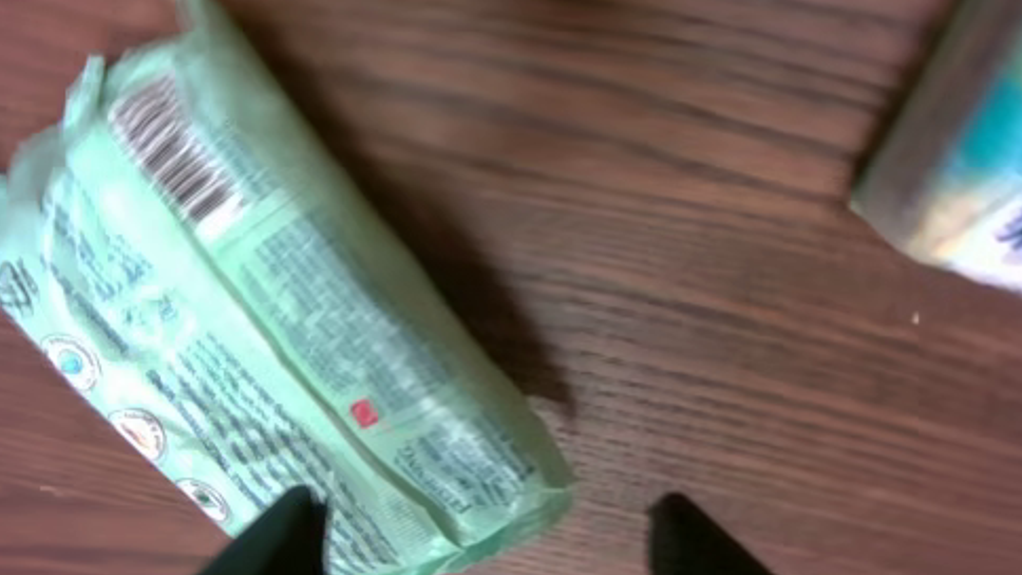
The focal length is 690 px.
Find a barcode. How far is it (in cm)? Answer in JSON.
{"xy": [148, 117], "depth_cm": 11.5}
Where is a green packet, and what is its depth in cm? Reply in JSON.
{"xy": [178, 244], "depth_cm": 11.8}
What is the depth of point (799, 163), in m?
0.129
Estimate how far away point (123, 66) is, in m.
0.120
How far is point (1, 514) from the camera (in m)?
0.190
